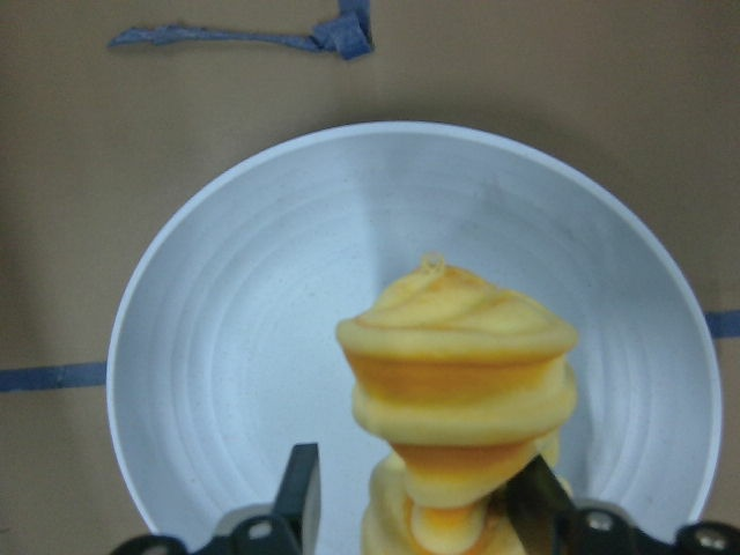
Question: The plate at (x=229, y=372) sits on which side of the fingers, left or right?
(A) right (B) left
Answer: (B) left

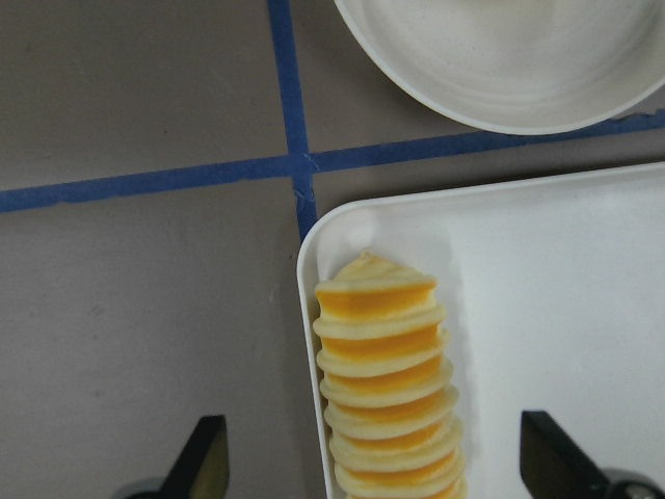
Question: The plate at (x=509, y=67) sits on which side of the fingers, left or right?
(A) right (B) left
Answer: (A) right

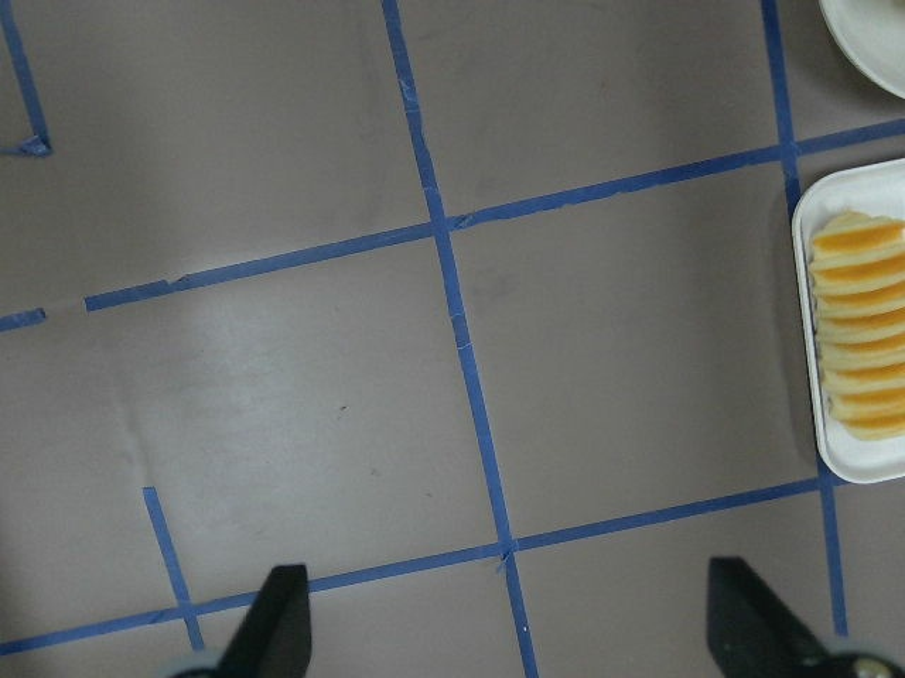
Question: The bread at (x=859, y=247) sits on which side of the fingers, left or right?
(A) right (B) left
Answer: (A) right

